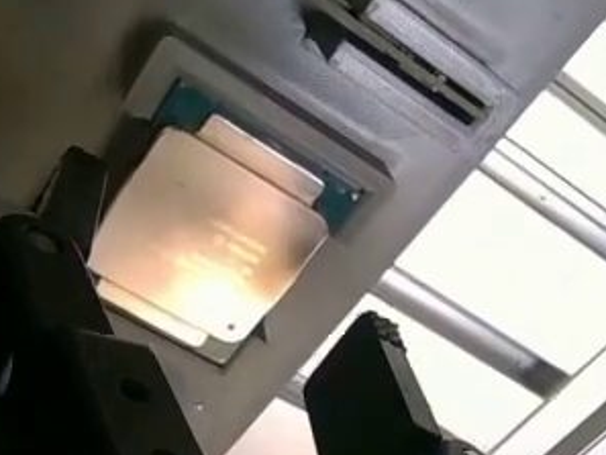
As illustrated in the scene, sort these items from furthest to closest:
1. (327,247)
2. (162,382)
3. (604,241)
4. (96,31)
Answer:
(604,241), (327,247), (96,31), (162,382)

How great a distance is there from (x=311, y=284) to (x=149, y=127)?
0.06 meters

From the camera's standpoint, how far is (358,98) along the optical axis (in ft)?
0.58

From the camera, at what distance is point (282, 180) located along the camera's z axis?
169 millimetres

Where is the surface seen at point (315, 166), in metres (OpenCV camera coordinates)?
(0.002, -0.012, 0.172)

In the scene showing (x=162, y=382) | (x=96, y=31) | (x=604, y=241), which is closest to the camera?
(x=162, y=382)

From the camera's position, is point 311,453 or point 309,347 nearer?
point 309,347

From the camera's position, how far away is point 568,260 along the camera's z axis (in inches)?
8.30

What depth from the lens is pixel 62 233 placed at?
0.12 m

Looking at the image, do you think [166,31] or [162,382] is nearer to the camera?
[162,382]

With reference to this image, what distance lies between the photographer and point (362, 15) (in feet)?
0.48

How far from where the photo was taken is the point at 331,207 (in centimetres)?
17.4

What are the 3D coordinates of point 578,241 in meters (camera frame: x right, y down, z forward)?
(0.067, 0.004, 0.209)

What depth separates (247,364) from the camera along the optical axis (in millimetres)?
202

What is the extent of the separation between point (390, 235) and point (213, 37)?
6.1 cm

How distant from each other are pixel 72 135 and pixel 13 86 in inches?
0.62

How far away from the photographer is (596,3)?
0.17m

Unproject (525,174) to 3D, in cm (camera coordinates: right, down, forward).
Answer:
(5.1, -1.2, 19.9)

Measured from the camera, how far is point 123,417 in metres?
0.08

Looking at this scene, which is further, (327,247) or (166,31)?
(327,247)

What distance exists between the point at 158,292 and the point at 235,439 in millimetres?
61

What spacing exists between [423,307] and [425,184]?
0.04 meters
